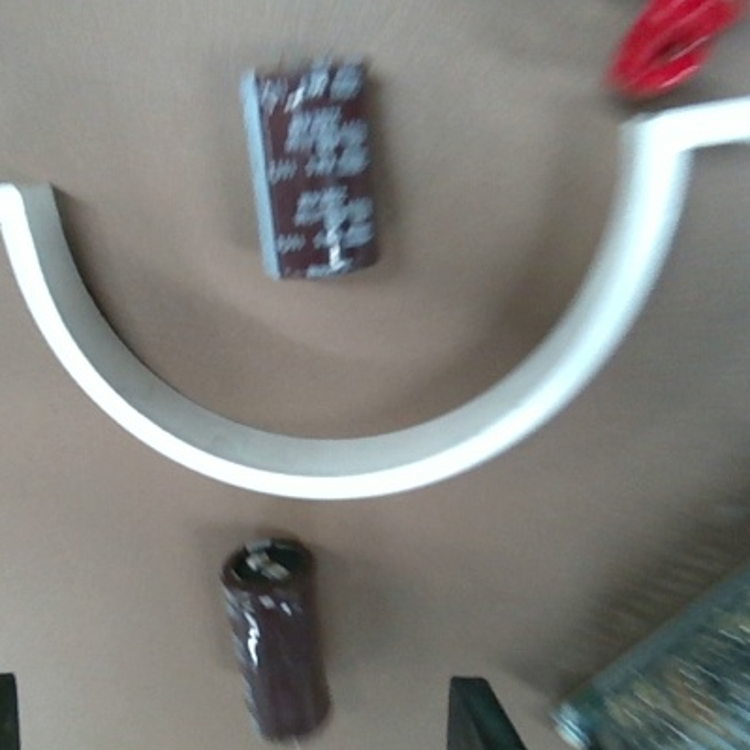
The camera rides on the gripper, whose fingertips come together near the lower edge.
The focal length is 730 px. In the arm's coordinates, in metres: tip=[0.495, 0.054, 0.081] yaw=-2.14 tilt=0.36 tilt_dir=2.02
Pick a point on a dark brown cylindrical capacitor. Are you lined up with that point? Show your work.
Dark brown cylindrical capacitor: at (269, 572)
Where the gripper would land: (289, 551)
Error right in the image ≈ -0.005 m
Error up in the image ≈ -0.003 m
Image right, in the arm's axes = (cos(yaw), sin(yaw)) = (cos(-2.14), sin(-2.14)) = (-0.539, -0.842)
Image up, in the arm's axes = (-sin(yaw), cos(yaw)) = (0.842, -0.539)
Move = error right · image right + error up · image up = -0.005 · (-0.539, -0.842) + (-0.003) · (0.842, -0.539) = (0.000, 0.006) m
New position = tip + move = (0.495, 0.054) + (0.000, 0.006) = (0.495, 0.060) m
Length of the move = √(0.000² + 0.006²) = 0.006 m
Lined up (within 0.02 m)? 0.006 < 0.02, so yes
